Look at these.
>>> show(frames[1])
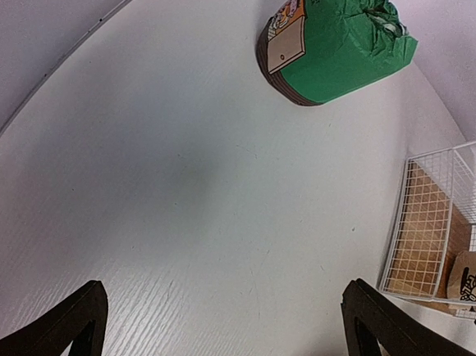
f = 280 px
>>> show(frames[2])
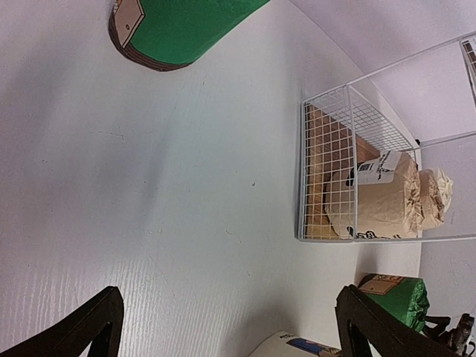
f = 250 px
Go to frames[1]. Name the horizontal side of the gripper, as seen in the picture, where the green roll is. right
